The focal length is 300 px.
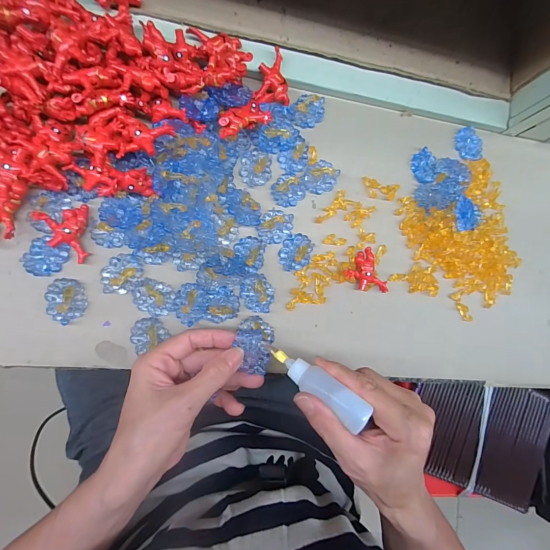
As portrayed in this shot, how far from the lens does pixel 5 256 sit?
255 mm

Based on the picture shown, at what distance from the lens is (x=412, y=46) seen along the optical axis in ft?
1.025

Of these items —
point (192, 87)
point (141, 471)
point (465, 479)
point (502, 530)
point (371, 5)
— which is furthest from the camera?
point (502, 530)

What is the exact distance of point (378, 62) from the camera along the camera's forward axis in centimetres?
30.4

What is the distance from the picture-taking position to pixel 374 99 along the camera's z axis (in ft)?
1.035

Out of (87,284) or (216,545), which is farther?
(87,284)

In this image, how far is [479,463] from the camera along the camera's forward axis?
572 millimetres

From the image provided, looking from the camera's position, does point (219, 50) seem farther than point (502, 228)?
No

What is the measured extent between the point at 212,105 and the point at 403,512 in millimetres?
363

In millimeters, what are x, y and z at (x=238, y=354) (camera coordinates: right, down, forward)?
(-29, 63, 238)

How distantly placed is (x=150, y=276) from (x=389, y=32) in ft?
1.120

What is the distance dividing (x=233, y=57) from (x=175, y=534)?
1.290ft

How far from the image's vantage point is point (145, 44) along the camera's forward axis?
0.253 metres

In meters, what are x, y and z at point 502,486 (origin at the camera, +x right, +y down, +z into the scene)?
(0.449, 0.419, 0.595)

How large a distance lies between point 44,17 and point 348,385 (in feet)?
1.177

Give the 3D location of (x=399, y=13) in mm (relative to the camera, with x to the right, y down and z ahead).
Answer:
(127, -265, 305)

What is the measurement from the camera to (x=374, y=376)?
0.725 ft

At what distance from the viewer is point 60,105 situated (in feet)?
0.784

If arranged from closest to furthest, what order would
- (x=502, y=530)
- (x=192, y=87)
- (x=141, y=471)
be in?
(x=141, y=471) → (x=192, y=87) → (x=502, y=530)

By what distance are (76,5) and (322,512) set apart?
1.554ft

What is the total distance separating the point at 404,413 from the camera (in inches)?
7.85

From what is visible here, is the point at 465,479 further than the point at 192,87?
Yes

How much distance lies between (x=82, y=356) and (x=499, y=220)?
450 millimetres
